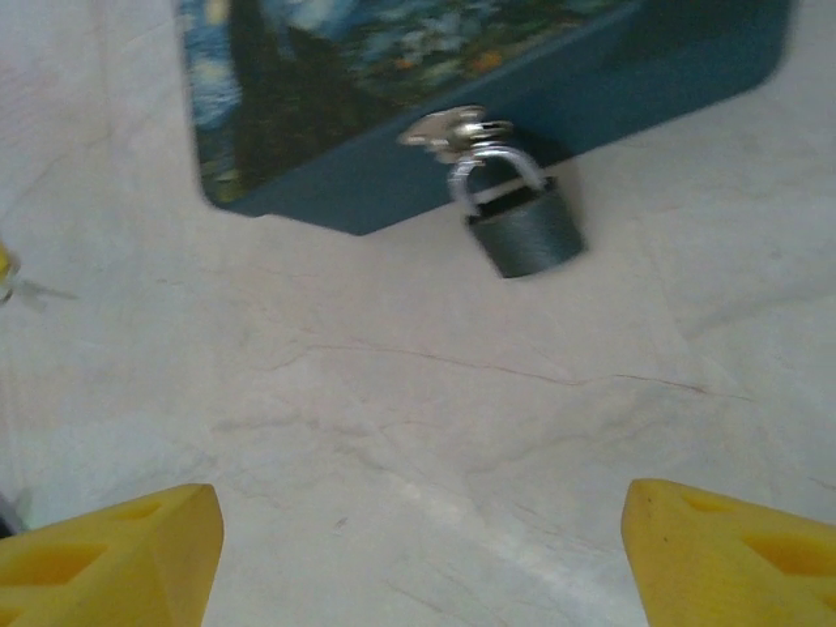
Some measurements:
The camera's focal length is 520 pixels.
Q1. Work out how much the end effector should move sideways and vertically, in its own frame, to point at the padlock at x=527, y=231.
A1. Right by 3.5 cm and up by 2.4 cm.

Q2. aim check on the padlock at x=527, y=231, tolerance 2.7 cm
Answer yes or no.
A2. No.

